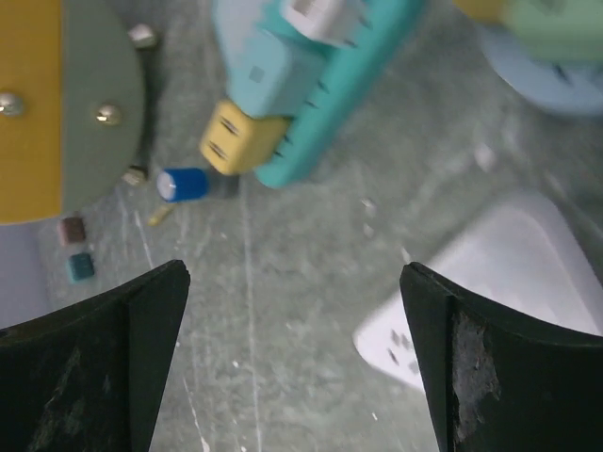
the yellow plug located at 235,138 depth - 21 centimeters
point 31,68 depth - 31 centimeters
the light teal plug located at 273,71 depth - 19 centimeters
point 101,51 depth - 34 centimeters
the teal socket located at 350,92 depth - 22 centimeters
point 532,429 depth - 7 centimeters
